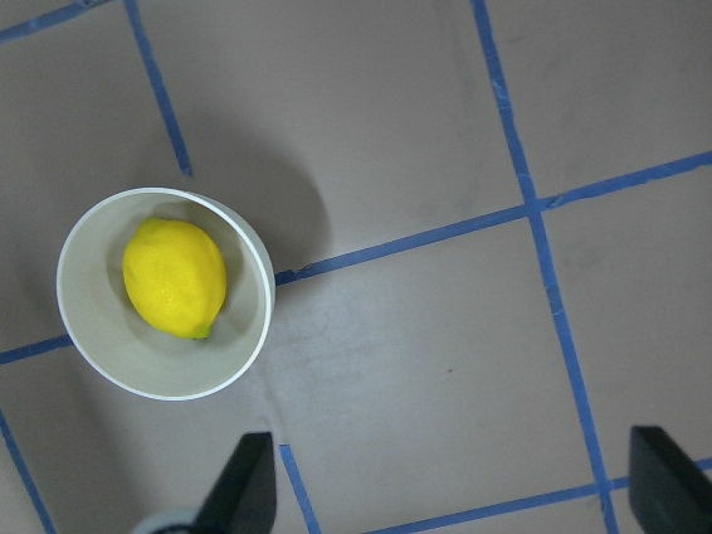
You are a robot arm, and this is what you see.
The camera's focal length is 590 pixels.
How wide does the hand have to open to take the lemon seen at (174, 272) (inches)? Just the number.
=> 2.8
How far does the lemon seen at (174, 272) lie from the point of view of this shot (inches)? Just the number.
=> 15.9
